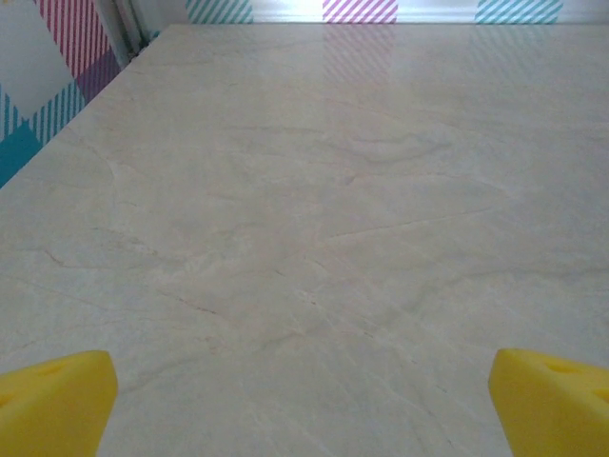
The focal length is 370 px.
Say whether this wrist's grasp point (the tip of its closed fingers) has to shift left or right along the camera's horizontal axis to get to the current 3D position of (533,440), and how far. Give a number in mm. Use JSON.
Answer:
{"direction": "right", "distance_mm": 49}

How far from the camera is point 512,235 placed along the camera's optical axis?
0.709 feet

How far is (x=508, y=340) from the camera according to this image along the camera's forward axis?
0.175 m

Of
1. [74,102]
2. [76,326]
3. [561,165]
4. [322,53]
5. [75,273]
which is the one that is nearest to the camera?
[76,326]

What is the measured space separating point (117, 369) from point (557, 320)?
214 millimetres

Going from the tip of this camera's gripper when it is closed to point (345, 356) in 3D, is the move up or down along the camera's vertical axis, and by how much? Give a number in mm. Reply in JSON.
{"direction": "down", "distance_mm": 24}

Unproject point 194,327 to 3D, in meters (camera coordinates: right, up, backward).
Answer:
(-0.053, -0.049, -0.190)

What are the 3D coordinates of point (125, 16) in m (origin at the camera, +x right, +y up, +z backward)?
(-0.223, 0.273, -0.474)

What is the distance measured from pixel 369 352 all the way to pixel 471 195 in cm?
12.9

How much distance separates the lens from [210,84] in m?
0.365

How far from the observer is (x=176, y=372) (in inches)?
6.87

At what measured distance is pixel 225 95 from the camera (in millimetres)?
348

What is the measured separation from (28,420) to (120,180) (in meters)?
0.234

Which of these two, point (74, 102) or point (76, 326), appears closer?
point (76, 326)

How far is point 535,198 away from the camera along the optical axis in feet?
0.772

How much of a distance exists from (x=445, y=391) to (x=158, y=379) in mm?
130

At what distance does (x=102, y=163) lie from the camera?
0.289m

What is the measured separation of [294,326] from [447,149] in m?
0.177

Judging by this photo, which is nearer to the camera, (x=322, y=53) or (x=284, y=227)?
(x=284, y=227)

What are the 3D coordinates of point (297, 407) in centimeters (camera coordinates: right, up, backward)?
(-0.1, -7.7, -16.1)

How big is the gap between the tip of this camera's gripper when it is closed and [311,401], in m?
0.080

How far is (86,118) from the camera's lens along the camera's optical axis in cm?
33.7

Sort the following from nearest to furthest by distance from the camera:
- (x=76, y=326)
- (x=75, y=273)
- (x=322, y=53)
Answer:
(x=76, y=326), (x=75, y=273), (x=322, y=53)

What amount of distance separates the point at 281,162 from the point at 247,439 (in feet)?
0.601

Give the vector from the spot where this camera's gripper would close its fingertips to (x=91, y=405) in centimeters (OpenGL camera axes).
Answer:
(-4.8, -0.5, 0.8)

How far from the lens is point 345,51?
1.294 ft
